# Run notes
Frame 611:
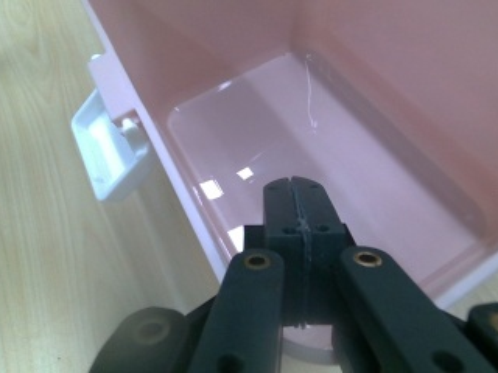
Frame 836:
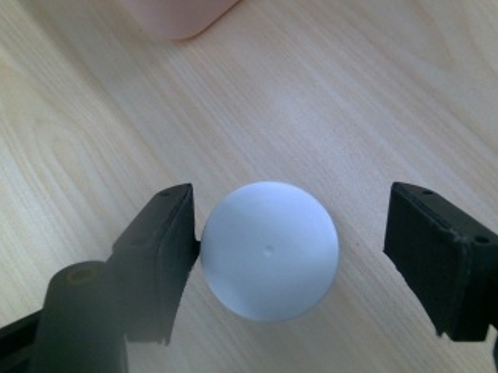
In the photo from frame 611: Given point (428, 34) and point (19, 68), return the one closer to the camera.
Point (428, 34) is nearer.
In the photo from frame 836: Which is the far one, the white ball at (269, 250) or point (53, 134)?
Probably point (53, 134).
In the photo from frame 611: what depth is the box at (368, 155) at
Looks like 23.3 centimeters.
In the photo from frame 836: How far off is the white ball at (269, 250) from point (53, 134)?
It comes to 12.9 centimeters.
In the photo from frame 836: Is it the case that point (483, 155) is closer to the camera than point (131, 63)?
Yes
